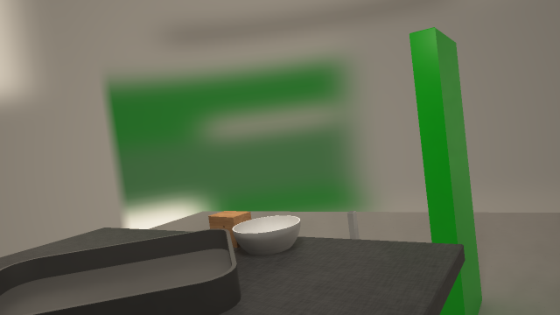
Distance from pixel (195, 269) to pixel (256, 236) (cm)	12.1
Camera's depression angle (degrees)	3
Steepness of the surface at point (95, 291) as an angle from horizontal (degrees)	0
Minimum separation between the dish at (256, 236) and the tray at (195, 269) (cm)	0.7
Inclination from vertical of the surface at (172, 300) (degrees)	0
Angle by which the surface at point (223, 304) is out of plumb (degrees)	0
